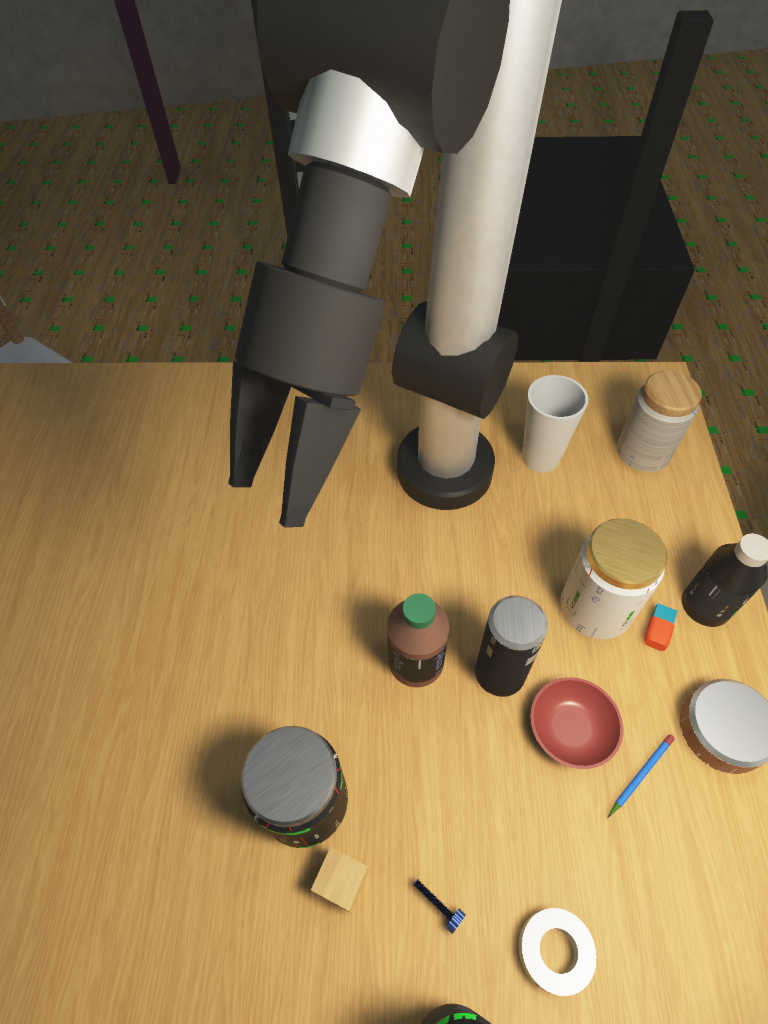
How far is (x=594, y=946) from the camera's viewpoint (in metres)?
0.556

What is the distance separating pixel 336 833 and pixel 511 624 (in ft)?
0.842

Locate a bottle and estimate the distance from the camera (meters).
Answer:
(417, 640), 0.620 meters

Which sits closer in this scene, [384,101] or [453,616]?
[384,101]

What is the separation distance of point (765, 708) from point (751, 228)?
8.680 feet

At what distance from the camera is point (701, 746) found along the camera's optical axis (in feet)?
2.088

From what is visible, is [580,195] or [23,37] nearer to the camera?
[580,195]

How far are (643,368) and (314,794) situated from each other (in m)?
0.734

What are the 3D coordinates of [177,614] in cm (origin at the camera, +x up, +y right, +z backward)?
(-11.5, -23.2, -75.2)

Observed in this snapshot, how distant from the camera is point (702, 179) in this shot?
286.0 centimetres

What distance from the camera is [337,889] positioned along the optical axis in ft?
1.860

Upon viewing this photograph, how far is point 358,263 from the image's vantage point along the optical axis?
37.3 centimetres

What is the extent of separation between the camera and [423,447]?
0.784 m

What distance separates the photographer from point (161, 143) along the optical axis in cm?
276.8

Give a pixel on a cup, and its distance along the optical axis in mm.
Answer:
(549, 429), 773 mm

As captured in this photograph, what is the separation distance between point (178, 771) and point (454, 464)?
44.1 cm

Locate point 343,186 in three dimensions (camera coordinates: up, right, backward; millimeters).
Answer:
(172, -21, -354)

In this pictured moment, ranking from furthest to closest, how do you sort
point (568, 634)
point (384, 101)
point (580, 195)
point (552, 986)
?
point (580, 195) > point (568, 634) > point (552, 986) > point (384, 101)

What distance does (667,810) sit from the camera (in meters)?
0.630
